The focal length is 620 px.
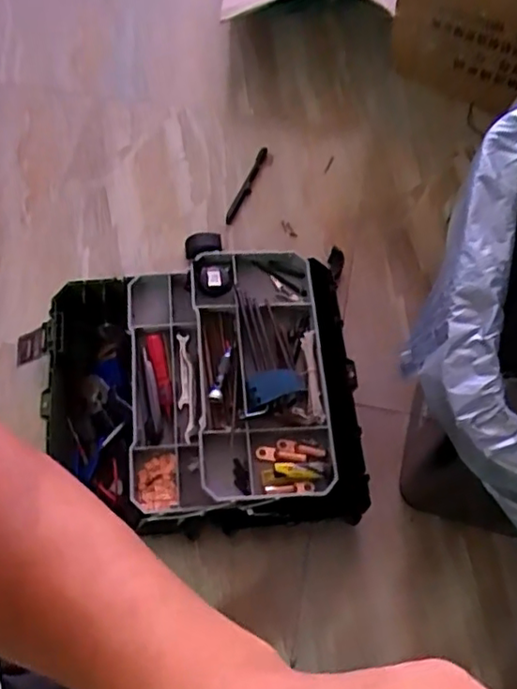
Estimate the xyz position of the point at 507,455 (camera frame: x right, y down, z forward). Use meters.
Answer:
(0.198, 0.088, 0.501)

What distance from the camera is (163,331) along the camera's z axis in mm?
978

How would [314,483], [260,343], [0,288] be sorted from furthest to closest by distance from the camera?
[0,288]
[260,343]
[314,483]

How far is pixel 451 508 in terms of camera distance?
0.951 meters

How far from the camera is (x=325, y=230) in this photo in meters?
1.161

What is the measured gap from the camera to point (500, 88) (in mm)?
1223

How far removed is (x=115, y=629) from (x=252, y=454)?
64.9cm

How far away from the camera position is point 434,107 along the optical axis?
1305 mm

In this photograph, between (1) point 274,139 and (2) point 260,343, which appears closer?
(2) point 260,343

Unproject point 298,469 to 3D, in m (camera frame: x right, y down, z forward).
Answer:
(0.054, 0.169, 0.844)

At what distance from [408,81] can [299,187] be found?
376 mm

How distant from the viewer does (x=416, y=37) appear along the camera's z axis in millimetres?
1231

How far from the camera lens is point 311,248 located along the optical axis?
1.178m

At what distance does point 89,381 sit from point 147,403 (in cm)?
12.8

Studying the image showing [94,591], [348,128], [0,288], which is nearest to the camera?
[94,591]

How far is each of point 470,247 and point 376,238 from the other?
0.655 metres

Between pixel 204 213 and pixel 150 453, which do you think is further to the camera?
pixel 204 213

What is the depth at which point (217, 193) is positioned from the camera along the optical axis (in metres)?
1.209

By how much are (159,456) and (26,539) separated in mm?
661

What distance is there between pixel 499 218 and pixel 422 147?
2.543 ft

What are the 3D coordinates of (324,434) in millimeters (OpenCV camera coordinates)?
(92, 127, 877)

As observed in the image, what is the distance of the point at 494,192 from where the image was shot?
596mm

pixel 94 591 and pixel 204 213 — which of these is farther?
pixel 204 213
